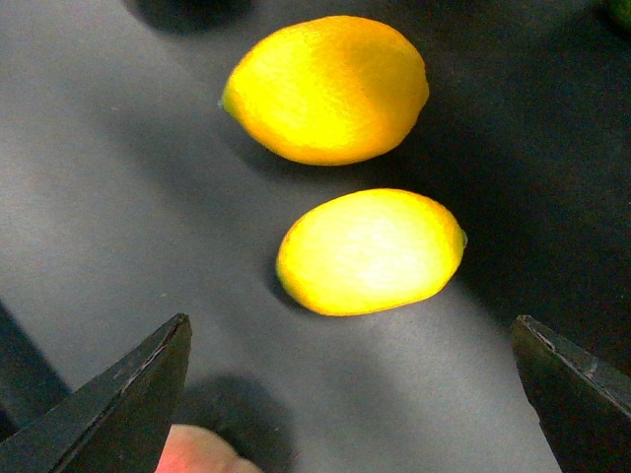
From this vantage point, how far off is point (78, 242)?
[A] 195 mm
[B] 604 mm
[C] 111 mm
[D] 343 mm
A
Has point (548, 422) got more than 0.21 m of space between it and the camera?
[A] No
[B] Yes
A
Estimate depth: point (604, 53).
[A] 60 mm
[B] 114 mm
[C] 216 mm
C
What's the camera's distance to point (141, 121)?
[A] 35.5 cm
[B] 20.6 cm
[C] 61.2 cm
B
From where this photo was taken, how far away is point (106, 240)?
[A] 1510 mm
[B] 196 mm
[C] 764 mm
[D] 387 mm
B
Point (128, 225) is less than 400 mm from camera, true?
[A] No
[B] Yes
B
